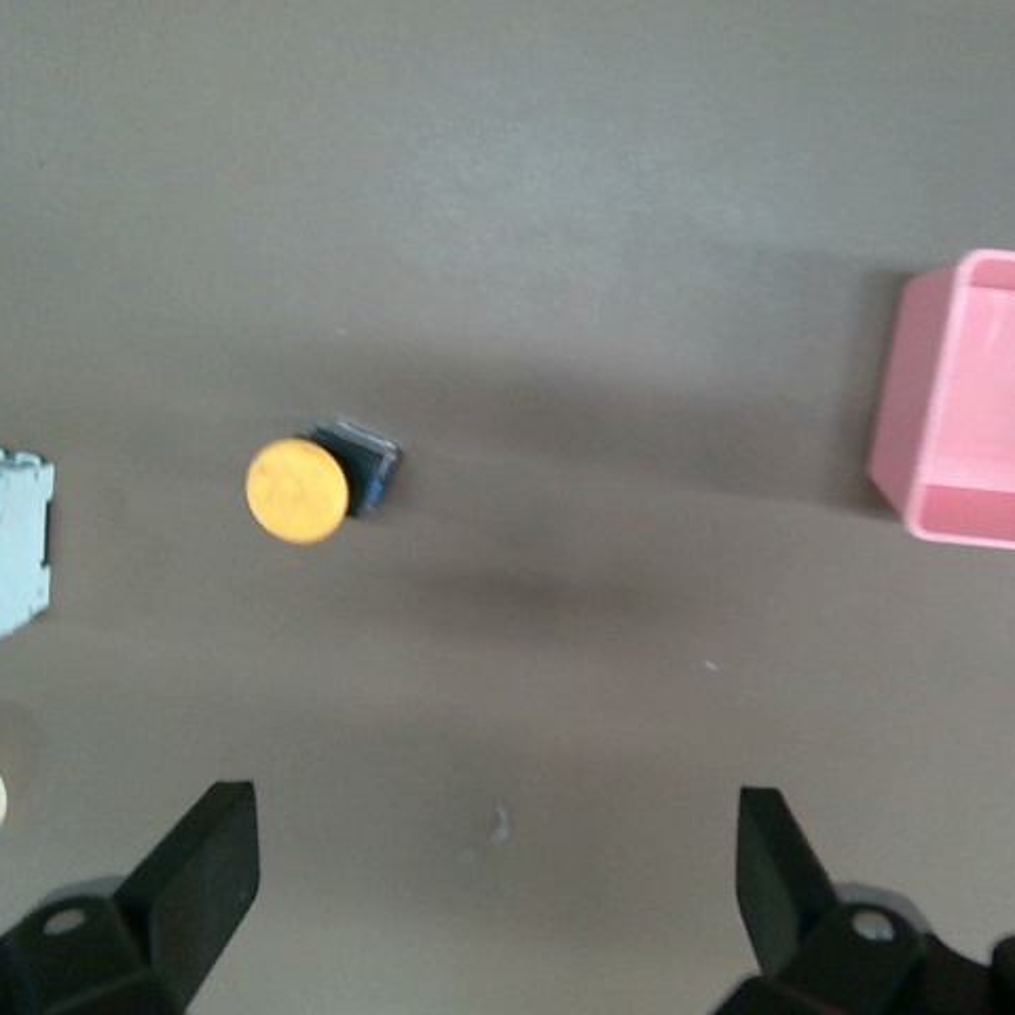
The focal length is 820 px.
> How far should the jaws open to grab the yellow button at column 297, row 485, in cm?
Around 4.0 cm.
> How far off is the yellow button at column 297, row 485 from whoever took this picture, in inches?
Around 12.1 in.
